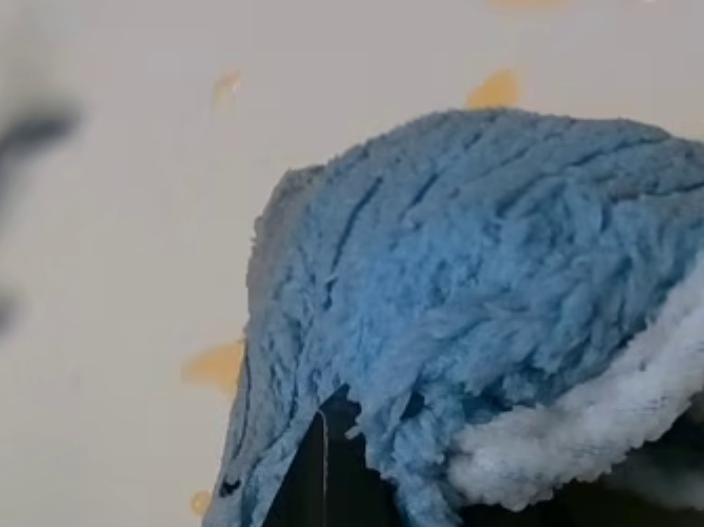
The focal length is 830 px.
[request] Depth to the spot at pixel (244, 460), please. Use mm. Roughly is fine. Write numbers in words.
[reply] one hundred twenty millimetres
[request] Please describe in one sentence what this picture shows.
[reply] A fluffy blue fabric with a fuzzy white portion is seen close up in front of a pale surface marked with yellowish-orange spots.
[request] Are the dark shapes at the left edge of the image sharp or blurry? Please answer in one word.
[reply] Blurry
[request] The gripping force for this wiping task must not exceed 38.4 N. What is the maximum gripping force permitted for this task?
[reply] 38.4 N
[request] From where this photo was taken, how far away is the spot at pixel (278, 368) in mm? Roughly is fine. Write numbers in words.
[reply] one hundred twenty-one millimetres
